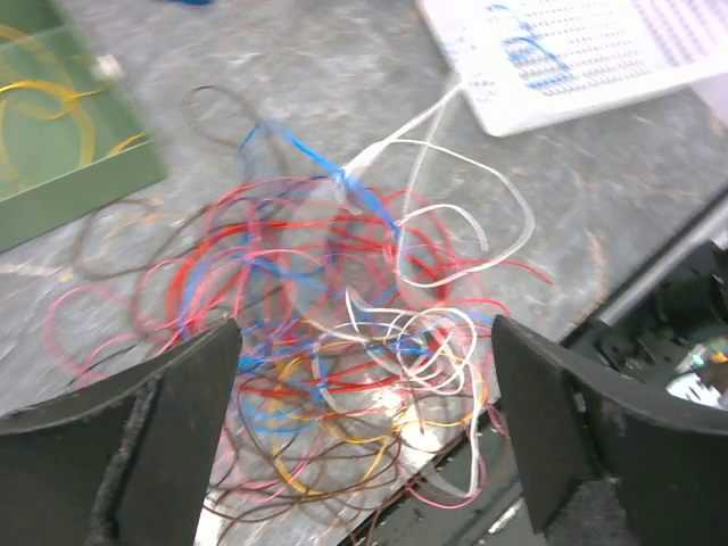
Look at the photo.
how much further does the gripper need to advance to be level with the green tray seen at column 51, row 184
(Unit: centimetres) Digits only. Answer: 16.4
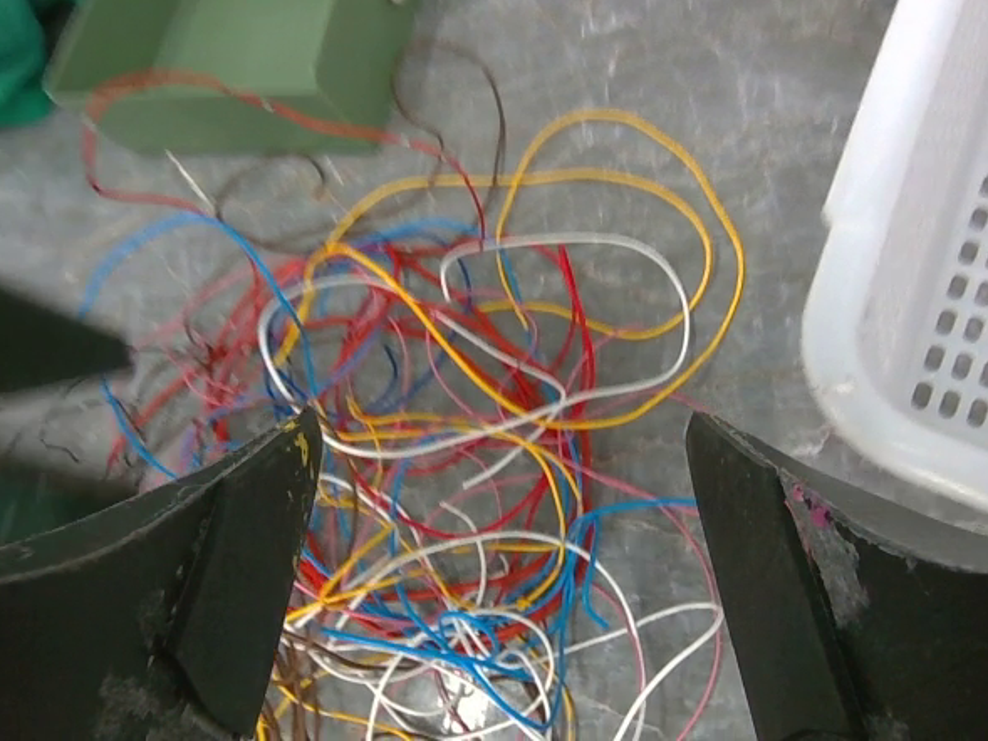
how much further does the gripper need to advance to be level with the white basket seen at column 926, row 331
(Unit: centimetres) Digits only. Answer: 8.7
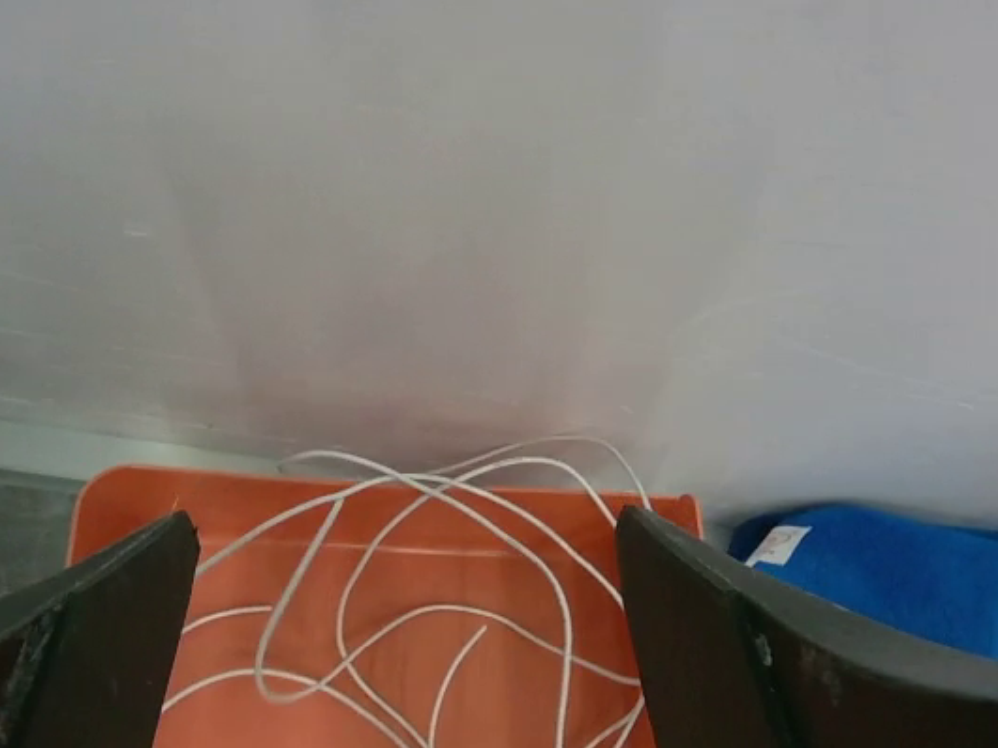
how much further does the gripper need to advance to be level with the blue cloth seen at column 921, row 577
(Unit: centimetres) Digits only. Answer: 6.1
